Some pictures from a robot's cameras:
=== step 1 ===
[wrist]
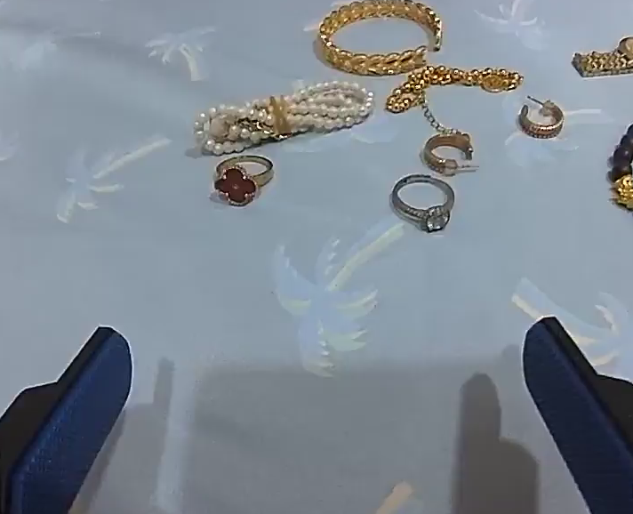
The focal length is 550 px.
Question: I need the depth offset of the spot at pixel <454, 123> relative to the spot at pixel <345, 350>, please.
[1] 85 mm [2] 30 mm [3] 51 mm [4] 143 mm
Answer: 3

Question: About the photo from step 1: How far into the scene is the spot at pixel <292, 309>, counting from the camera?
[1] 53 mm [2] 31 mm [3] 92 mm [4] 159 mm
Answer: 4

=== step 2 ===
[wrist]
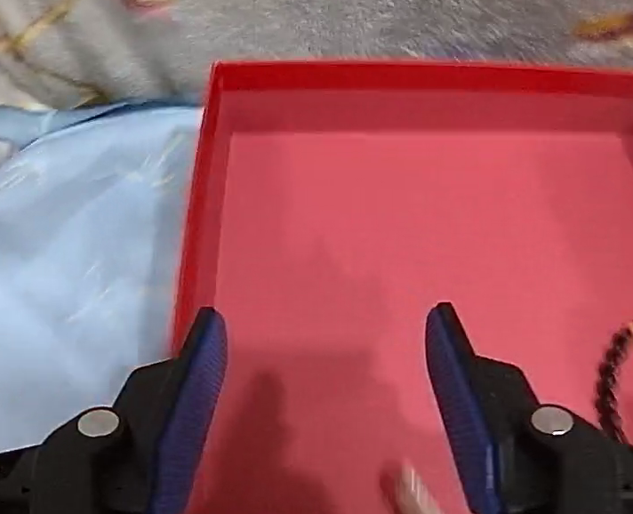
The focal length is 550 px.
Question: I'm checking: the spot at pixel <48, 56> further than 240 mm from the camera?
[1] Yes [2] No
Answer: 1

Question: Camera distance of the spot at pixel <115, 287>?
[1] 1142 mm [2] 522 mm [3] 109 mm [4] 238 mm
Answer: 4

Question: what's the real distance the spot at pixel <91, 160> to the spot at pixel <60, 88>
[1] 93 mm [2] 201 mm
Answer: 1

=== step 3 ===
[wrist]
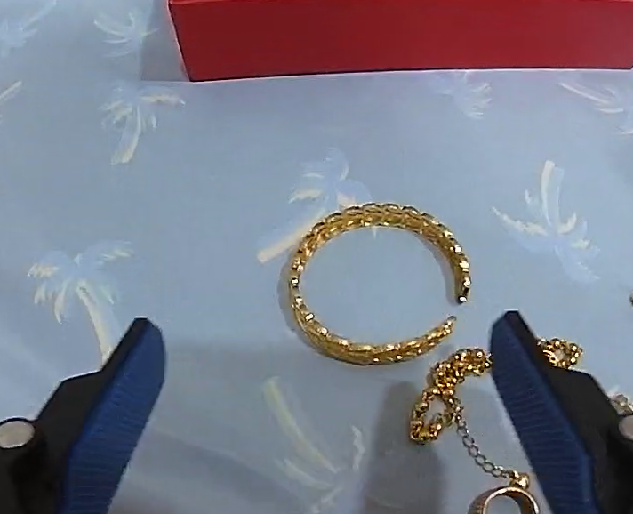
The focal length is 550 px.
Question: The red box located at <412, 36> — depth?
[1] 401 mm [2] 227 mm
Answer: 2

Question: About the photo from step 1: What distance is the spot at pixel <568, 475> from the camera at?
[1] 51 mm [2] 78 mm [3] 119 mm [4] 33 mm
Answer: 3

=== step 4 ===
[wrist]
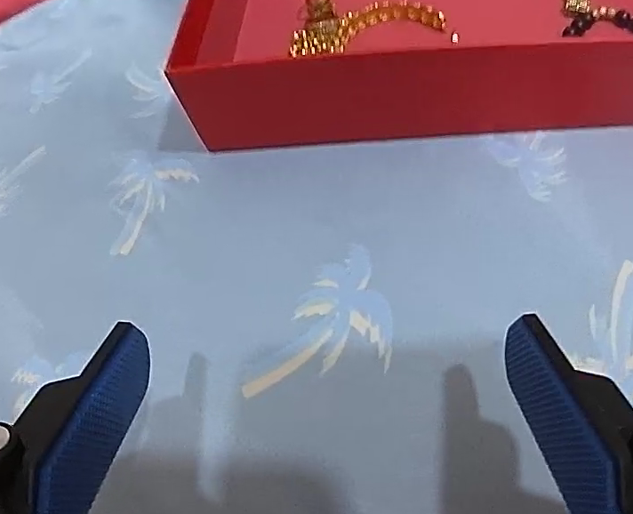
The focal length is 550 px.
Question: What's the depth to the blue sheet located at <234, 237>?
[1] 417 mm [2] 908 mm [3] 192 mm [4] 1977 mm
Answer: 3

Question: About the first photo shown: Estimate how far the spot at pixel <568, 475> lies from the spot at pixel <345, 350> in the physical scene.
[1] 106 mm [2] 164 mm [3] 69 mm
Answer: 3

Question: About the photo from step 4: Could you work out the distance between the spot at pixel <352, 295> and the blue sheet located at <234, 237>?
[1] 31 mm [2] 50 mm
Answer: 2

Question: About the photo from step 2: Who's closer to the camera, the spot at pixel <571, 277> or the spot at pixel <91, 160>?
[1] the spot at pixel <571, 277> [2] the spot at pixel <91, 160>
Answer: 1

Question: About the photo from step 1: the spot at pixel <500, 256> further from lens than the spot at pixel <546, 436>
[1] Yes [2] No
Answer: 1

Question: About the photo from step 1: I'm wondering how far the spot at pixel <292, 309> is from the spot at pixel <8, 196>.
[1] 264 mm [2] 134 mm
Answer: 2

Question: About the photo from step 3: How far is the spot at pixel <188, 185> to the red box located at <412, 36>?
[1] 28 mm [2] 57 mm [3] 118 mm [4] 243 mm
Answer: 3

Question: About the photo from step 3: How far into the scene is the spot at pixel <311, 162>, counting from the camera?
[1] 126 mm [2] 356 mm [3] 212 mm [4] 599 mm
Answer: 3

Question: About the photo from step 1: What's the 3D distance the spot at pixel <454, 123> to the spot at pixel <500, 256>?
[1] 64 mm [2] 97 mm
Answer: 1

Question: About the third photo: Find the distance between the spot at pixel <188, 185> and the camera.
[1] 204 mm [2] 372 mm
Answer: 1

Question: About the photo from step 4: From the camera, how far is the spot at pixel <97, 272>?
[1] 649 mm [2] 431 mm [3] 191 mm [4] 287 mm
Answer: 3

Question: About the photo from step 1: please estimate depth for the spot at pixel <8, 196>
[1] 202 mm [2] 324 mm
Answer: 1

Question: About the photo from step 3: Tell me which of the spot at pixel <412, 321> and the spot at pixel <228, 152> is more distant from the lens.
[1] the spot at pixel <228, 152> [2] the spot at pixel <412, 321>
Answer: 1

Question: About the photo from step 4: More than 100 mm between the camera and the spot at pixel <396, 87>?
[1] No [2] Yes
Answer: 2

